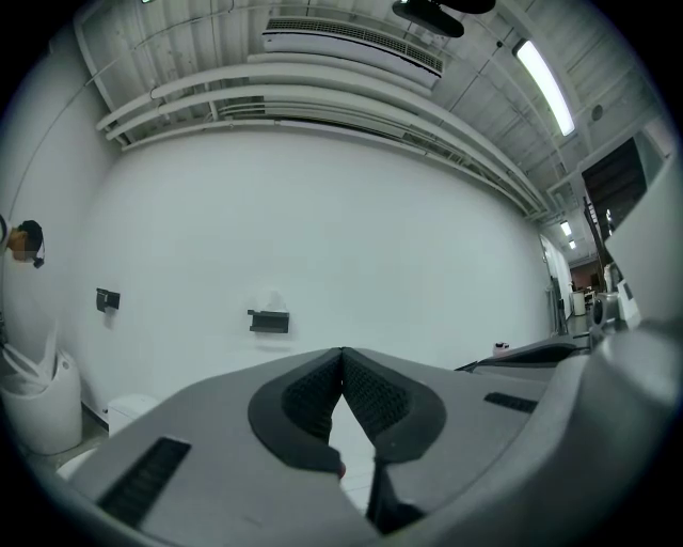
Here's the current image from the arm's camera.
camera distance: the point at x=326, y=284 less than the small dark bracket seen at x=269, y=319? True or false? False
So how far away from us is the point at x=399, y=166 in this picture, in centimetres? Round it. 124 centimetres
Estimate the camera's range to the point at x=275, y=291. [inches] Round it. 27 inches
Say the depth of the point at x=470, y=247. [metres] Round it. 1.14 metres
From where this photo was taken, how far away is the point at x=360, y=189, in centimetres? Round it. 104 centimetres
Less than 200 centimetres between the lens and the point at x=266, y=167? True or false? True
